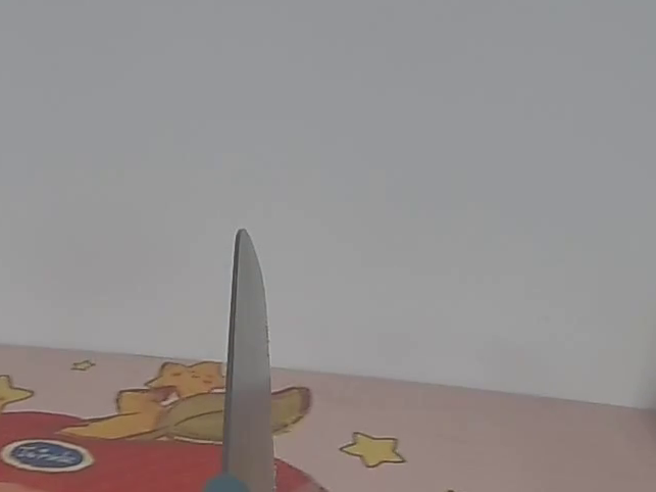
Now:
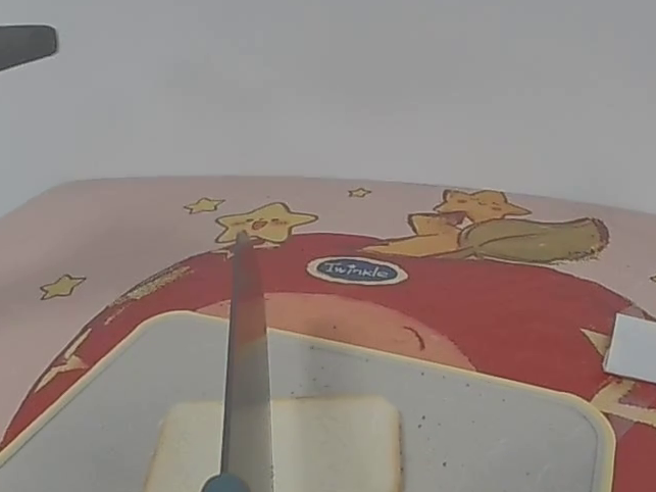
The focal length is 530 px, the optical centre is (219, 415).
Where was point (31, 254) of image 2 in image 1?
out of view
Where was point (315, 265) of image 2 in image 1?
[10, 449]
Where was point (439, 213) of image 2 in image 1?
[149, 389]
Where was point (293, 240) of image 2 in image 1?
[1, 419]
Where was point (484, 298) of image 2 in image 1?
[159, 484]
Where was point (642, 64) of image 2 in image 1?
[345, 237]
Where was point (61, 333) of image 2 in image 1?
out of view
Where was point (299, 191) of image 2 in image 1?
[28, 362]
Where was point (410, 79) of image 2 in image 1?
[131, 256]
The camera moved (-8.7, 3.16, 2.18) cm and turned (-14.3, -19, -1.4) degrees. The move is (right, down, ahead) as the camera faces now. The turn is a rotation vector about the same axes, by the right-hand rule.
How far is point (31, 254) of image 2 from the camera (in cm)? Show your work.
Same point in image 1: out of view, so can't triangulate
Depth by eye ≈ 46.9 cm
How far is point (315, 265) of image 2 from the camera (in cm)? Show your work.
Same point in image 1: (10, 449)
Lens distortion: too large to triangulate
Depth by eye ≈ 35.0 cm
